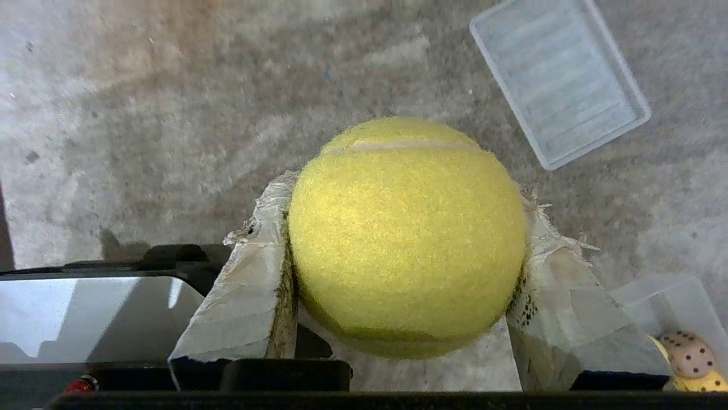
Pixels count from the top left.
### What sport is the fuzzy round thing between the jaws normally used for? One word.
Tennis

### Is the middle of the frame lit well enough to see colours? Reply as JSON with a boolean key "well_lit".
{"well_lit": true}

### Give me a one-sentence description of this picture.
A gripper with worn, tape-wrapped fingers holds a yellow tennis ball above a mottled grey surface, with a clear plastic tray at upper right and some dice in a container at lower right.

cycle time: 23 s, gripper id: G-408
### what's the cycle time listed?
23 s

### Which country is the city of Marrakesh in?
Marrakesh is in Morocco.

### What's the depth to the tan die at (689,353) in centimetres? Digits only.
52.2

